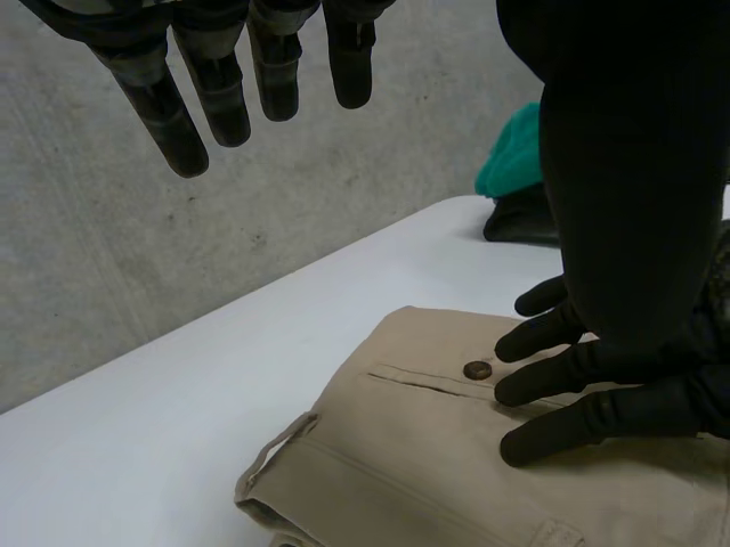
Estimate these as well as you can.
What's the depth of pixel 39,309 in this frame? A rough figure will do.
56 centimetres
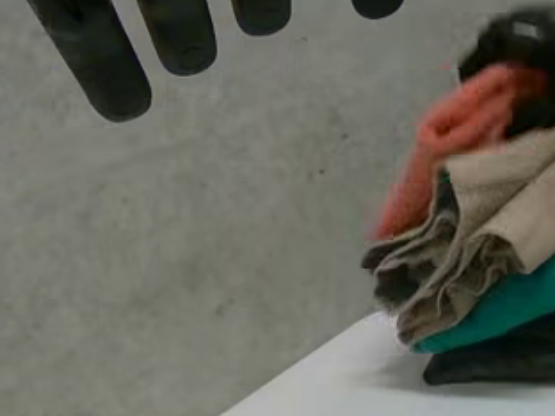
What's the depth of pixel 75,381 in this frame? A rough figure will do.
72 centimetres
